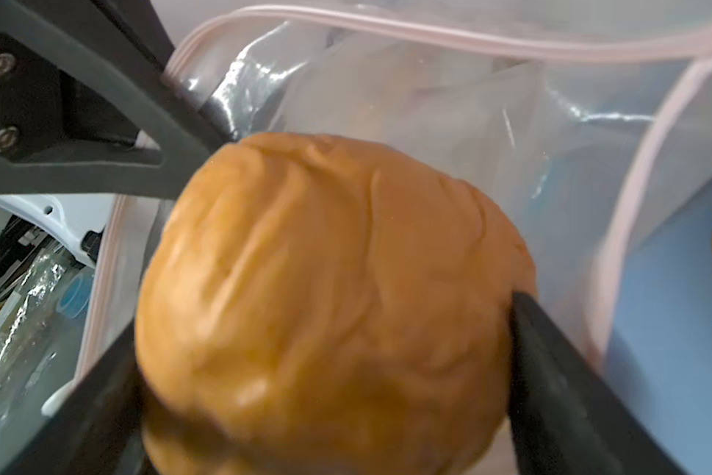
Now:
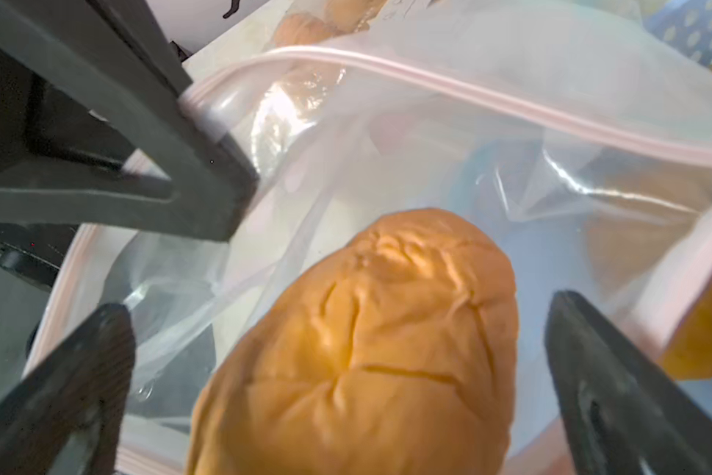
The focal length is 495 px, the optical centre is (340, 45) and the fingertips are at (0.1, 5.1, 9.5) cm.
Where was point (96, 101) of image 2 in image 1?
[88, 76]
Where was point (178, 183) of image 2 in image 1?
[165, 149]
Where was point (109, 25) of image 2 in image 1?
[104, 13]
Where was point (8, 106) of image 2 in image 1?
[42, 96]
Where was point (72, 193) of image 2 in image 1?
[87, 164]
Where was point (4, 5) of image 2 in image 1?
out of view
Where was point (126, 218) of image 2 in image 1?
[129, 184]
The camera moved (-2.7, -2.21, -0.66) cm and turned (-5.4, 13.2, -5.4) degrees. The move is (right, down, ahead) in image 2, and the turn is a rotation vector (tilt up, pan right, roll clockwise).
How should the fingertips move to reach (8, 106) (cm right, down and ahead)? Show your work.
In image 1: (42, 96)
Lens distortion: small
Corrected for the turn = (42, 96) rotated by (5.4, -13.2, 5.4) degrees = (-143, 15)
Shift in x = -143 - 8 = -151 px
Pixels from centre = -143 - 340 = -483 px
Depth = (focal length · move right - pixels from centre · move ahead) / shift = (495 · (-2.7) - (-483) · (-0.66)) / (-151) = (-1336.5 - 318.78) / (-151) = -1655.28 / (-151) = 11.0 cm
Right of the camera = (x - centre x) · depth / focal length = (8 - 340) · 11.0 / 495 = -7.4 cm
Down from the camera = (y - centre y) · depth / focal length = (106 - 45) · 11.0 / 495 = 1.4 cm
From the fingertips = (right, down, depth) - fingertips = (-7.4, 1.4, 11.0) - (0.1, 5.1, 9.5) = (-7.5, -3.7, 1.5) cm
Would the fingertips close on that exact spot? no
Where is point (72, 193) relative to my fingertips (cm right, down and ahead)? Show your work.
In image 1: (87, 164)
Lens distortion: small
Corrected for the turn = (87, 164) rotated by (5.4, -13.2, 5.4) degrees = (-83, 97)
Shift in x = -83 - 72 = -155 px
Pixels from centre = -83 - 340 = -423 px
Depth = (focal length · move right - pixels from centre · move ahead) / shift = (495 · (-2.7) - (-423) · (-0.66)) / (-155) = (-1336.5 - 279.18) / (-155) = -1615.68 / (-155) = 10.4 cm
Right of the camera ≈ -5.6 cm
Down from the camera ≈ 2.9 cm
From the fingertips = (right, down, depth) - fingertips = (-5.6, 2.9, 10.4) - (0.1, 5.1, 9.5) = (-5.7, -2.2, 0.9) cm
Would the fingertips close on that exact spot? no
